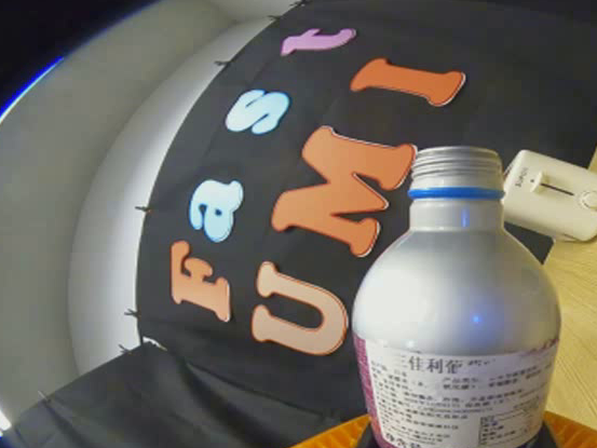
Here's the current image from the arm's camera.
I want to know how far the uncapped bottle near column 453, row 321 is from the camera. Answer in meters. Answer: 0.077 m
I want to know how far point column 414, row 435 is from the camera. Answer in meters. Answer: 0.085 m
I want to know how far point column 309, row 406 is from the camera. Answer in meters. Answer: 1.094 m
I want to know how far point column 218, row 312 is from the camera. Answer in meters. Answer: 1.194 m
